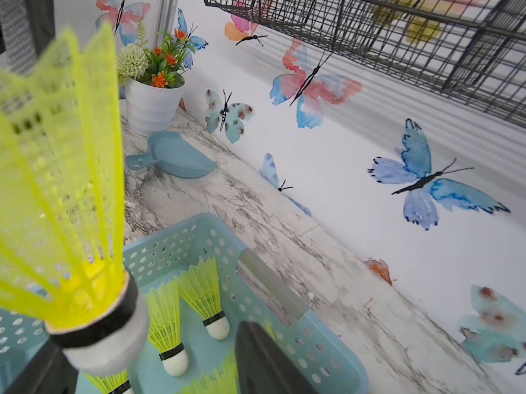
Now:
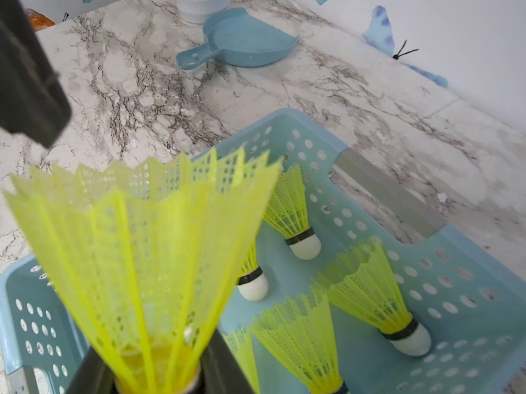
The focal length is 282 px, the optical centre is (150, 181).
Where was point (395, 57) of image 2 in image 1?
[279, 189]
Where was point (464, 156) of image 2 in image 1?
[323, 266]
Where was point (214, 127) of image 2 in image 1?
[150, 219]
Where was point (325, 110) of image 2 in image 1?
[234, 219]
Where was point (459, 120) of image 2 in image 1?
[319, 240]
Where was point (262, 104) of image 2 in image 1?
[188, 207]
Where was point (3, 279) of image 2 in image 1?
out of view
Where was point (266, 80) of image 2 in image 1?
[192, 189]
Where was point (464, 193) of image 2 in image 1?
[324, 293]
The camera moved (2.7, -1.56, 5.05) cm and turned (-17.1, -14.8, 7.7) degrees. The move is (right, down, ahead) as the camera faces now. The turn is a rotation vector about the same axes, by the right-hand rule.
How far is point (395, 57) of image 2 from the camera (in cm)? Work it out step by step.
In image 1: (279, 189)
Lens distortion: small, but non-square pixels can throw off triangulation
Depth by eye ~ 41.1 cm
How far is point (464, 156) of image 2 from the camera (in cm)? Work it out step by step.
In image 1: (323, 266)
Lens distortion: small, but non-square pixels can throw off triangulation
Depth by eye ~ 31.5 cm
